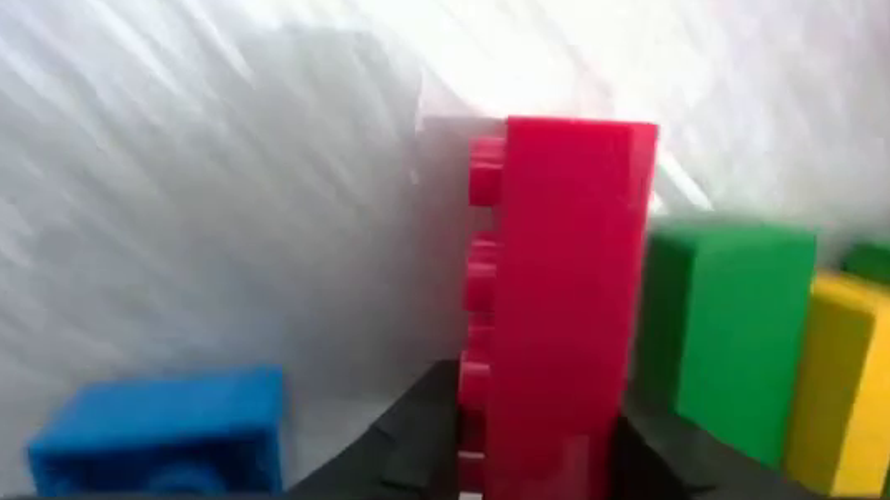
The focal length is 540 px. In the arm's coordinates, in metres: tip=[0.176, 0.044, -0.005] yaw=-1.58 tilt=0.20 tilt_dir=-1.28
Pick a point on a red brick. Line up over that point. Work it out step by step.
Red brick: pixel (560, 291)
Spot straight below the gripper: (518, 382)
Offset right in the image ≈ -0.002 m
Offset up in the image ≈ 0.027 m
Image right, in the arm's axes = (cos(yaw), sin(yaw)) = (cos(-1.58), sin(-1.58)) = (-0.009, -1.000)
Image up, in the arm's axes = (-sin(yaw), cos(yaw)) = (1.000, -0.009)
Move = offset right × image right + offset up × image up = -0.002 × (-0.009, -1.000) + 0.027 × (1.000, -0.009) = (0.027, 0.002) m
Goal = tip + move = (0.176, 0.044) + (0.027, 0.002) = (0.203, 0.046) m
Distance to move = √(0.027² + 0.002²) = 0.027 m
Lined up before the move (within 0.02 m)? 0.027 ≥ 0.02, so no
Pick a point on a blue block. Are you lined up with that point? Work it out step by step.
Blue block: pixel (161, 427)
Spot straight below the gripper: (518, 382)
Offset right in the image ≈ -0.061 m
Offset up in the image ≈ 0.006 m, ignoring height (the point only appears below the landing spot because of the viewpoint)
Image right, in the arm's axes = (cos(yaw), sin(yaw)) = (cos(-1.58), sin(-1.58)) = (-0.009, -1.000)
Image up, in the arm's axes = (-sin(yaw), cos(yaw)) = (1.000, -0.009)
Move = offset right × image right + offset up × image up = -0.061 × (-0.009, -1.000) + 0.006 × (1.000, -0.009) = (0.007, 0.061) m
Goal = tip + move = (0.176, 0.044) + (0.007, 0.061) = (0.183, 0.105) m
Distance to move = √(0.007² + 0.061²) = 0.061 m
Lined up (within 0.02 m)? 0.061 ≥ 0.02, so no
